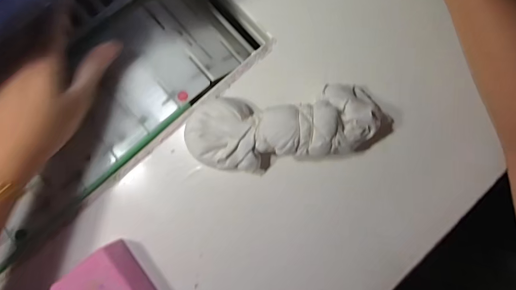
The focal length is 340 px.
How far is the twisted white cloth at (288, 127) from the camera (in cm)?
31.3
